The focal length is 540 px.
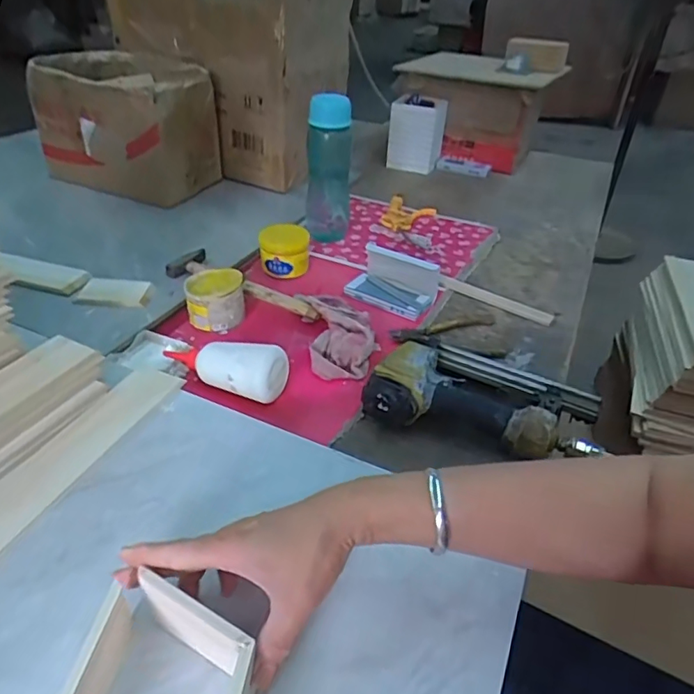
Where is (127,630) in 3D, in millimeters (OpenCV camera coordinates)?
(-158, 204, 385)

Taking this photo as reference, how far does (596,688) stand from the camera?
0.781m

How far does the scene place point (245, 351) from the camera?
1.982 feet

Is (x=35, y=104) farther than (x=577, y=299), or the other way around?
(x=35, y=104)

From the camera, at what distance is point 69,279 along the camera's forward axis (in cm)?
77.6

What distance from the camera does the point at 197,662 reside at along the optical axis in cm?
37.3

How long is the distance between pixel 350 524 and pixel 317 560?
33 millimetres

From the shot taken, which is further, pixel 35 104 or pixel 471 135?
pixel 471 135

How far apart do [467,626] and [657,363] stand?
0.543 m

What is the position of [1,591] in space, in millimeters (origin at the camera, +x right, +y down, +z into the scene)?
(-266, 187, 412)

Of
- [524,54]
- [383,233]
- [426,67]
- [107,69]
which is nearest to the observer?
[383,233]

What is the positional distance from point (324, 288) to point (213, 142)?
465 mm

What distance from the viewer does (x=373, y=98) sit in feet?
5.734

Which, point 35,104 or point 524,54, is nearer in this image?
point 35,104

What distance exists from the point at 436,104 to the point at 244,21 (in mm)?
501

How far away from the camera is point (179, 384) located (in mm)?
606

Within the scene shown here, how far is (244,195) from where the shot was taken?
1.108m

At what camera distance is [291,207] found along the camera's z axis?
3.584ft

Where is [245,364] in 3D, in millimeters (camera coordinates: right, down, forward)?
(-111, 19, 590)

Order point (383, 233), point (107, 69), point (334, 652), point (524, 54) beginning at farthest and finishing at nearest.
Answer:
1. point (524, 54)
2. point (107, 69)
3. point (383, 233)
4. point (334, 652)

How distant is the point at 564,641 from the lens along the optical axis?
79.3cm

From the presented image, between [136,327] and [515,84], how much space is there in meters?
1.045

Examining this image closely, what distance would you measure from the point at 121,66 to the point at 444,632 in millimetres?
1243
